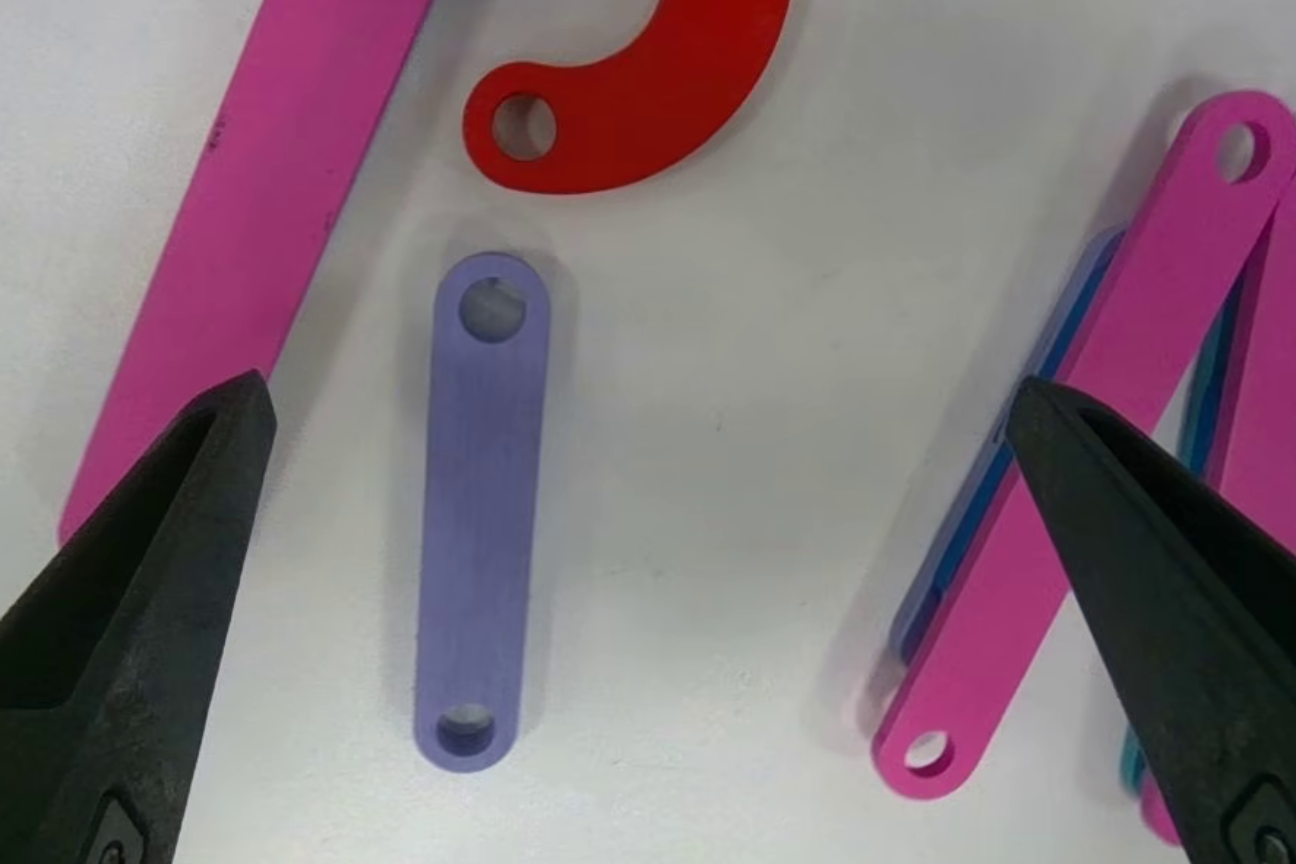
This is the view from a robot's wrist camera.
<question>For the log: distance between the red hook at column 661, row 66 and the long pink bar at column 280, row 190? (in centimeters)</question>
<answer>5.8 centimeters</answer>
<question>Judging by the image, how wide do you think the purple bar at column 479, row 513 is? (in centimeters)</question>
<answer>1.8 centimeters</answer>
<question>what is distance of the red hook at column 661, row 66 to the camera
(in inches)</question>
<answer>5.4 inches</answer>
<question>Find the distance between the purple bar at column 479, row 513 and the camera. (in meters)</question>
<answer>0.151 meters</answer>
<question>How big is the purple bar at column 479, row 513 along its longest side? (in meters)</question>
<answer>0.087 meters</answer>
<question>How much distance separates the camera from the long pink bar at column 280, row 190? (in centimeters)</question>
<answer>13.0 centimeters</answer>
